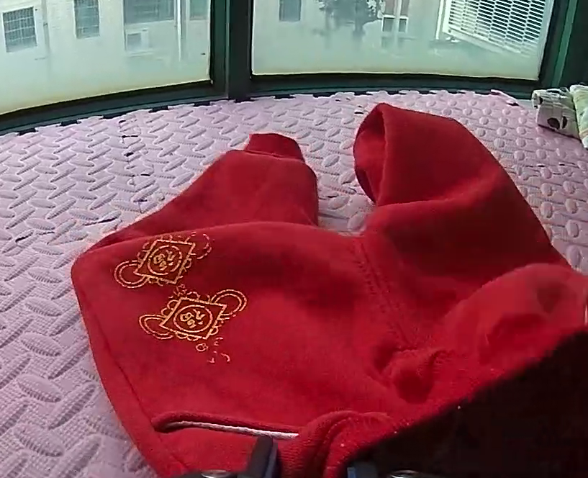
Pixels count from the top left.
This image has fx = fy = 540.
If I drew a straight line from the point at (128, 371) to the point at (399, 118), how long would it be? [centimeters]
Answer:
Somewhere around 24.8 cm.
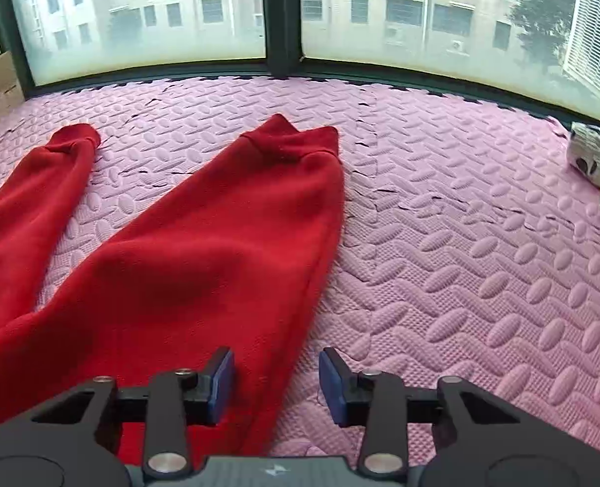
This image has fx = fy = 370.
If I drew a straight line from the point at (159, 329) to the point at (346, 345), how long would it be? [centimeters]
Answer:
Somewhere around 9.7 cm.
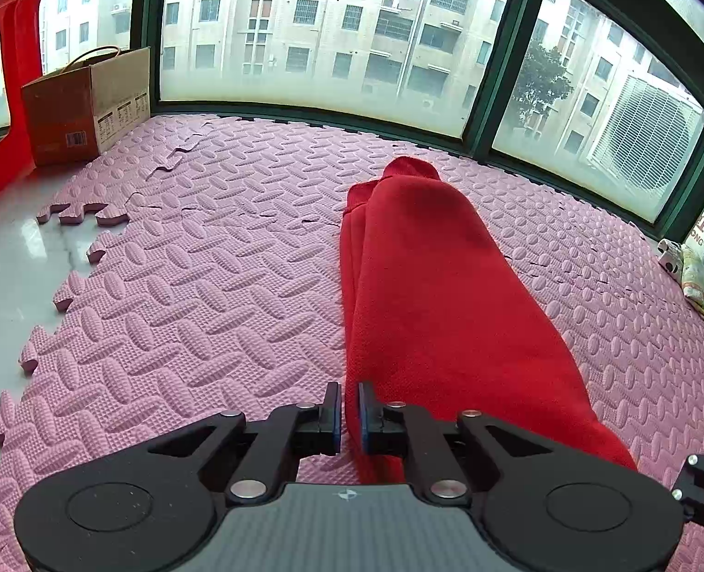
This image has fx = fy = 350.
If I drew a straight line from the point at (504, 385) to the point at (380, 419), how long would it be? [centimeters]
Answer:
Somewhere around 10.1 cm.
